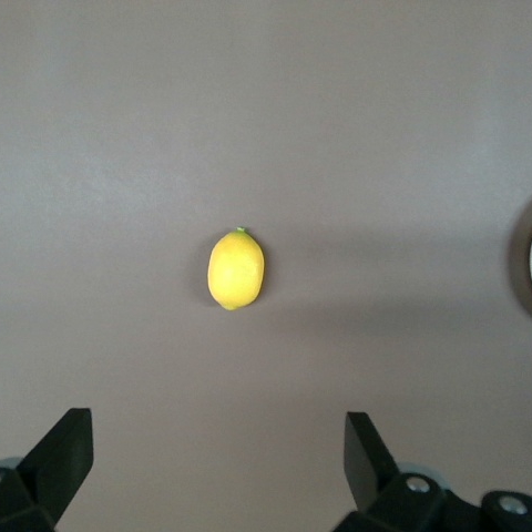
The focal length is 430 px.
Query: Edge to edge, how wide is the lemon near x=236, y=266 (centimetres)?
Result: 6.0 cm
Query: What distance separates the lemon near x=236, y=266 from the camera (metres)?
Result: 0.464 m
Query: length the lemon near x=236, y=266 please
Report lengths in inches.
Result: 3.4 in
